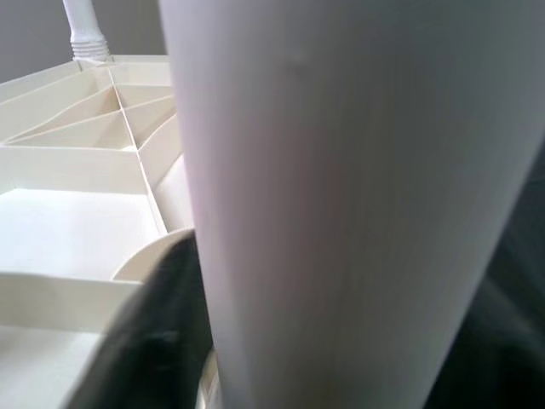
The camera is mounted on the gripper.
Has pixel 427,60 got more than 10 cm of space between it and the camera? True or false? False.
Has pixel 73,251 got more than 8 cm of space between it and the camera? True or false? True.
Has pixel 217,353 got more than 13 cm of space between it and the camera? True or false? False.
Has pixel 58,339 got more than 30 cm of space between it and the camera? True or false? False.
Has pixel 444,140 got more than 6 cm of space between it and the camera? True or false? False.
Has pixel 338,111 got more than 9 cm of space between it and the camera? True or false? False.
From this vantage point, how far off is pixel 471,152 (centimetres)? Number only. 4.8
